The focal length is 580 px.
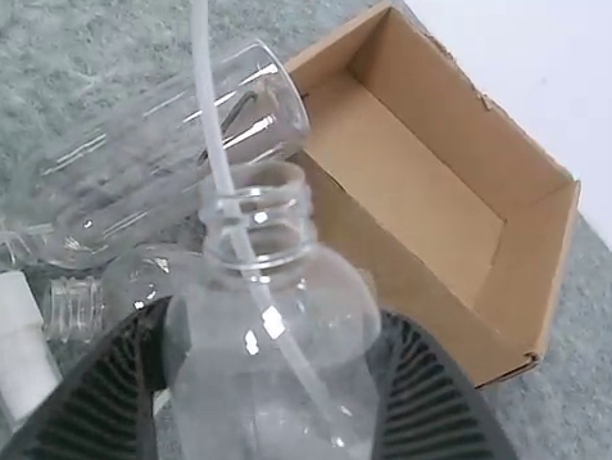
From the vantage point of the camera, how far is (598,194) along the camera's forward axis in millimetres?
434

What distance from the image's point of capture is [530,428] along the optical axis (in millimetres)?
289

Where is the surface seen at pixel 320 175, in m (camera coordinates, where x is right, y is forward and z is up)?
(0.005, 0.224, 0.021)

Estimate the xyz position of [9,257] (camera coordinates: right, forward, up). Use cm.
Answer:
(-9.7, 18.8, -0.9)

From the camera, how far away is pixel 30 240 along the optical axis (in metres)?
0.196

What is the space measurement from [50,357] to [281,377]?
3.76 inches

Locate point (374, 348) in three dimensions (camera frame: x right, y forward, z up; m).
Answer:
(0.014, 0.117, -0.024)

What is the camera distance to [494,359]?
23.4cm

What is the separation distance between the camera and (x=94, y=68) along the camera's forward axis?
0.833 ft

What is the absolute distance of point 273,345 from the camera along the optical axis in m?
0.116

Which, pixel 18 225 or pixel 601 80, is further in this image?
pixel 601 80

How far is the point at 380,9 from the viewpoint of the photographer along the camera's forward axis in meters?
0.322

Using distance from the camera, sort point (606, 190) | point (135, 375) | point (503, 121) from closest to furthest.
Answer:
point (135, 375)
point (503, 121)
point (606, 190)

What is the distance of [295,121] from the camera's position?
191mm

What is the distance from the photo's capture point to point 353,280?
12.7 centimetres

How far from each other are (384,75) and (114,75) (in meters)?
0.168

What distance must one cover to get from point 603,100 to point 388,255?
27.4cm

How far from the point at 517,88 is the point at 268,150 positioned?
317mm

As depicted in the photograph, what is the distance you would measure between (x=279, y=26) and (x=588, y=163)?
25.0 centimetres

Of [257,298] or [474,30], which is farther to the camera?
[474,30]

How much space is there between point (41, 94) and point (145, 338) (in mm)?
157

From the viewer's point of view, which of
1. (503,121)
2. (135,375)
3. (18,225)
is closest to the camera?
(135,375)
